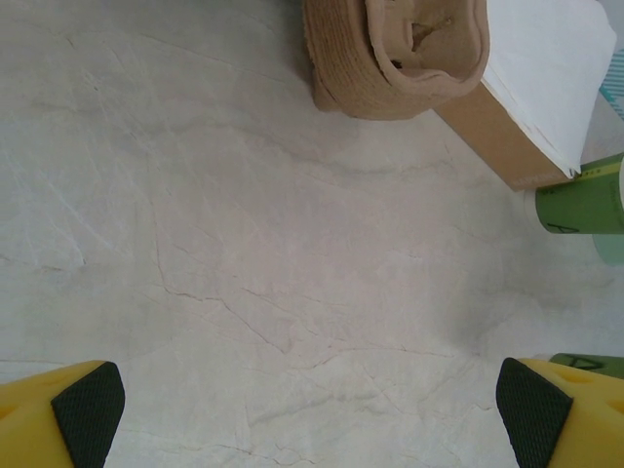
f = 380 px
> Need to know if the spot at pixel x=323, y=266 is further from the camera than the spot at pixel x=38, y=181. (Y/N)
Y.
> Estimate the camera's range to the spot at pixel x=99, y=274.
Roughly 21.6 cm.
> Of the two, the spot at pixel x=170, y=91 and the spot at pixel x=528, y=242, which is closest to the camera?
The spot at pixel x=170, y=91.
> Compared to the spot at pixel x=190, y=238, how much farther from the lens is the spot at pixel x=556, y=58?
Roughly 12.3 cm.
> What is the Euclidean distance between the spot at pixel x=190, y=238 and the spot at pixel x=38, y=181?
Roughly 8.7 cm.
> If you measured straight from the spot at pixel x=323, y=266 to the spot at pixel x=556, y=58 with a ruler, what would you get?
Roughly 31.0 cm.
